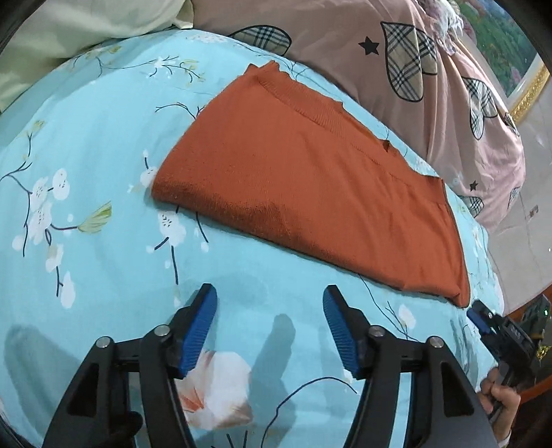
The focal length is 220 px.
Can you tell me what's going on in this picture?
A rust-orange piece of fabric lies spread out on a light-blue floral sheet, with pinkish patterned fabric behind it and black gripper fingers reaching in from the bottom and right edges.
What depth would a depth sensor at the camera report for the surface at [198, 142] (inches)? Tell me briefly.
The camera is separated from the surface at [198, 142] by 6 inches.
